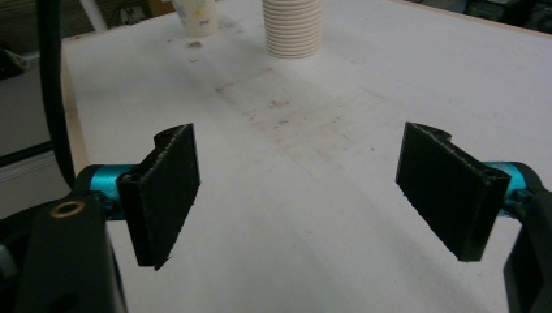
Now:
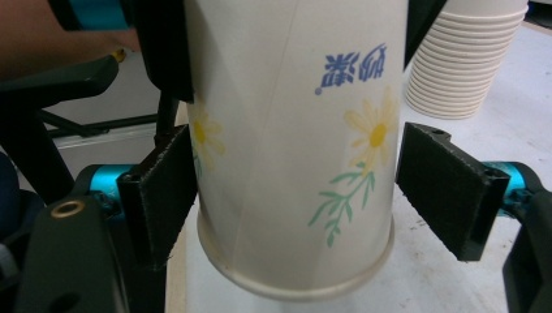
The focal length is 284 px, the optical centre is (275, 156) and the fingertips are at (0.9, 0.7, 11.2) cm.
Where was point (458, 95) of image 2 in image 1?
[300, 36]
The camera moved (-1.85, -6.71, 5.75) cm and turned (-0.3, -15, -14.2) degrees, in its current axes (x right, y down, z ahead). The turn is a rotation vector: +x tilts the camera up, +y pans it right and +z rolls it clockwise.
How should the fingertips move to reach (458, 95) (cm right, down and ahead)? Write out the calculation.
Same point in image 1: (300, 36)
Lens distortion: small
Without the rotation = (300, 36) rotated by (0.3, 15, 14.2) degrees = (410, 45)
Parallax in y = 45 - 95 = -50 px
Pixels from centre = 45 - 156 = -111 px
Depth = (focal length * move down - pixels from centre * move ahead) / parallax = (284 * (-6.71) - (-111) * 5.75) / (-50) = (-1905.64 - (-638.25)) / (-50) = -1267.39 / (-50) = 25.3 cm
Right of the camera ≈ 16.5 cm
Down from the camera ≈ -5.4 cm
From the fingertips = (right, down, depth) - fingertips = (16.5, -5.4, 25.3) - (0.9, 0.7, 11.2) = (15.6, -6.1, 14.1) cm
Between the fingers? no
